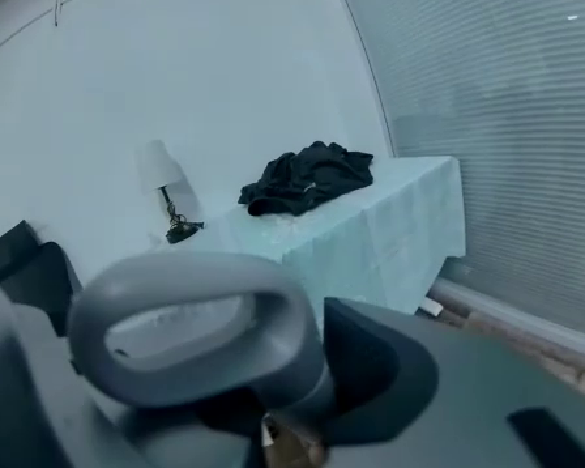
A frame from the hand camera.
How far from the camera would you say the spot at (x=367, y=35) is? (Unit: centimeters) 53.2cm
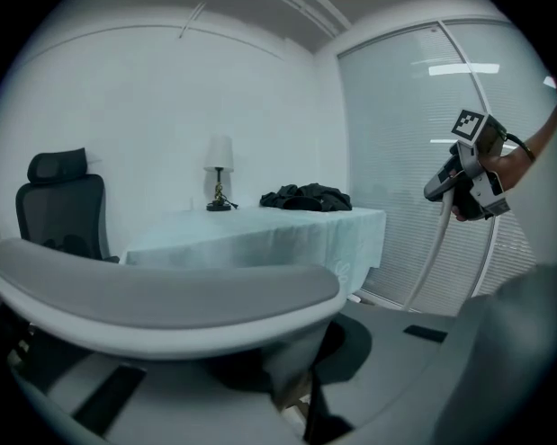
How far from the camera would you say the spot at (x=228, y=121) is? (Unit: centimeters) 69.1cm
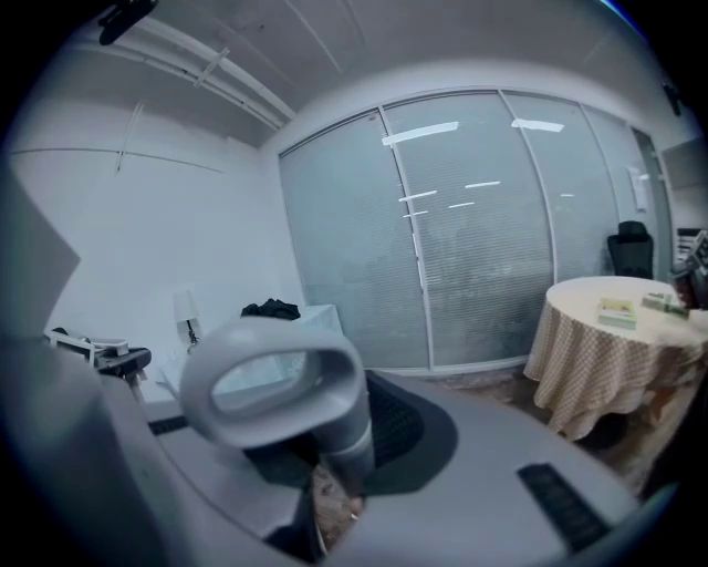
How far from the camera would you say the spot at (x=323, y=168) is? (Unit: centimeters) 126.9cm
